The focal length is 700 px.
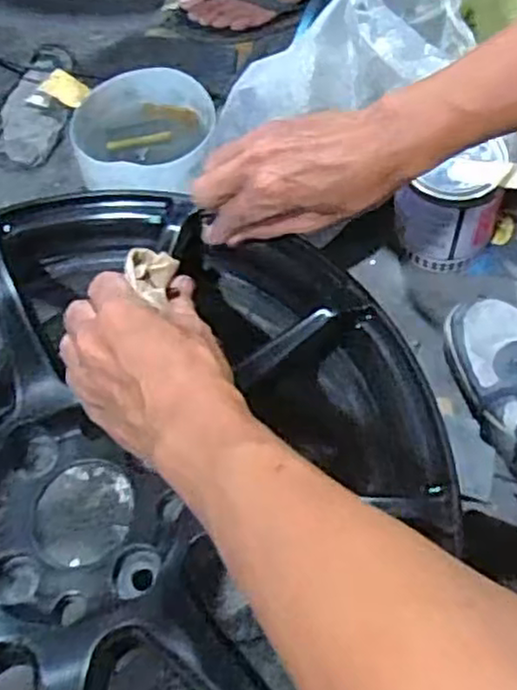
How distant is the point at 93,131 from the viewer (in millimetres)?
729

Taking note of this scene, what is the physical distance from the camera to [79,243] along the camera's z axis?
529mm

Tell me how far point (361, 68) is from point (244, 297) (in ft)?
0.928

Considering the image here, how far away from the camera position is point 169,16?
2.900 ft

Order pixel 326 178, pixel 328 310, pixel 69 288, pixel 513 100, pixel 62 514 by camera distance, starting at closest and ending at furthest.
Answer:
pixel 513 100 → pixel 326 178 → pixel 328 310 → pixel 69 288 → pixel 62 514

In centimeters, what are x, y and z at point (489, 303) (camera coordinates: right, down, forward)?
(22.2, -4.4, 66.3)

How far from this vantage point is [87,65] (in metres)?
0.856

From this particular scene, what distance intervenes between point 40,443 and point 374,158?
28.2 cm

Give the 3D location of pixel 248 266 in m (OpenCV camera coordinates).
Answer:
(-0.007, -0.061, 0.514)

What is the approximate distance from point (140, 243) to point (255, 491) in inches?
11.13

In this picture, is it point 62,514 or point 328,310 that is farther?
point 62,514

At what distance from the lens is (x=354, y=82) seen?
2.179 ft

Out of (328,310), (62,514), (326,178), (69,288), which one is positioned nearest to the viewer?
(326,178)

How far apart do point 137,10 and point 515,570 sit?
0.804 meters

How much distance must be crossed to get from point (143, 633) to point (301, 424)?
27.1 cm

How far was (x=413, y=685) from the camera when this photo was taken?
203 millimetres

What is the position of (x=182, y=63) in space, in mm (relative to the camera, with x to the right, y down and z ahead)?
(-103, -377, 886)

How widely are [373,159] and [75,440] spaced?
0.848 ft

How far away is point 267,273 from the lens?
50.8 cm

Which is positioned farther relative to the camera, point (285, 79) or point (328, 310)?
point (285, 79)

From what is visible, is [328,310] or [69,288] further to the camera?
[69,288]

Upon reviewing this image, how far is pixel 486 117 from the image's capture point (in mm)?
382

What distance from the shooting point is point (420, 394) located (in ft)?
1.434
